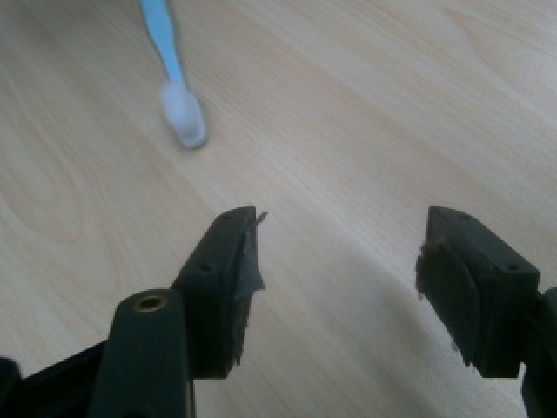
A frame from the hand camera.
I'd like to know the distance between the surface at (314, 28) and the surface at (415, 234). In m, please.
0.122 metres
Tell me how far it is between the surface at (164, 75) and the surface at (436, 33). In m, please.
0.138 metres
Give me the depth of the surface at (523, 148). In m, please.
0.147 metres
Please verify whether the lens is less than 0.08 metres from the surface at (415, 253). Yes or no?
No
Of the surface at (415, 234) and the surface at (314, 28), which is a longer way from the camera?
The surface at (314, 28)
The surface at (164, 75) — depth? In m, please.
0.197 metres
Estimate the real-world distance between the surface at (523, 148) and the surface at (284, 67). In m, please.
0.114 metres
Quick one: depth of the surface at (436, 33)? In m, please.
0.180 metres
